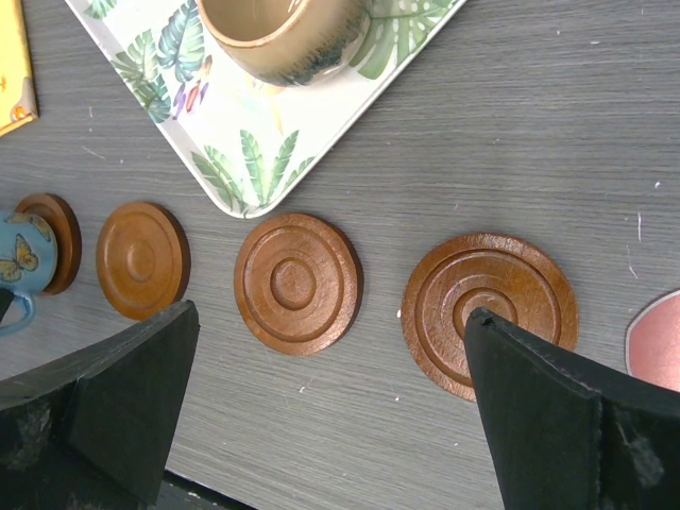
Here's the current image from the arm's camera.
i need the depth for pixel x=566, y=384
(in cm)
8.4 centimetres
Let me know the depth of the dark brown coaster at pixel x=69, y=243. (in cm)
46.1 centimetres
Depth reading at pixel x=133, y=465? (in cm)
10.3 centimetres
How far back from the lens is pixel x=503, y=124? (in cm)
29.3 centimetres
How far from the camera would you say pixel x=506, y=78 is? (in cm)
29.2 centimetres
